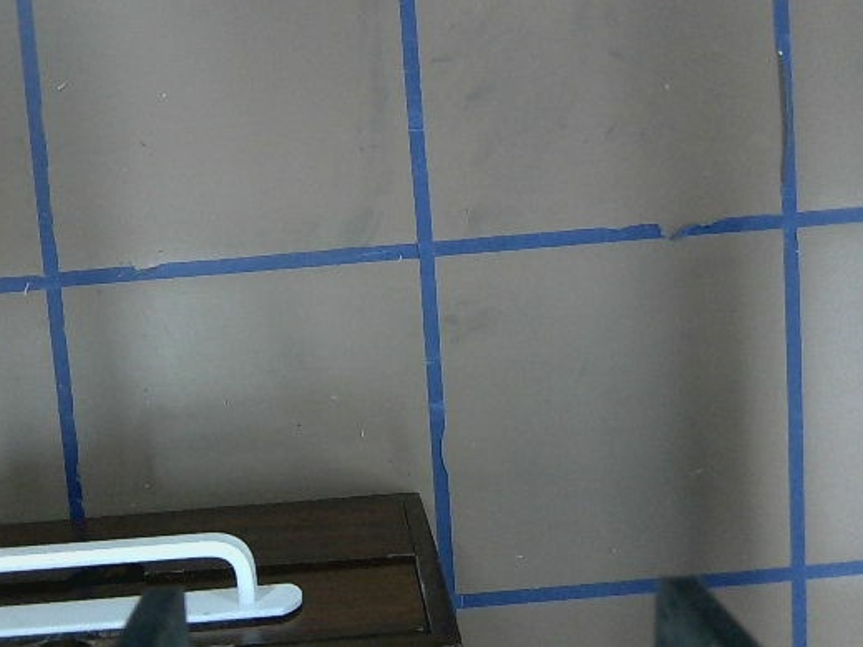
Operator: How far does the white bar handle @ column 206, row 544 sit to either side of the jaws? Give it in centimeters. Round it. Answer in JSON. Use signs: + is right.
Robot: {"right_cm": -8}
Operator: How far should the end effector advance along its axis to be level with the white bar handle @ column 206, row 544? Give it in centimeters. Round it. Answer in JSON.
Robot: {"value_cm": 19}
